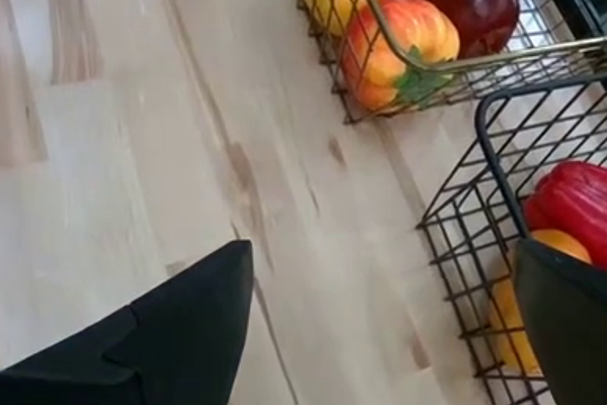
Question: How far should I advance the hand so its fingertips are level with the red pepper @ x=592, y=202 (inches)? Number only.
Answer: 8.3

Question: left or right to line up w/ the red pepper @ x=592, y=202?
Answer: right

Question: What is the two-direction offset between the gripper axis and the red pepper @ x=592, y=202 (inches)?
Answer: right 5.8 / down 2.9

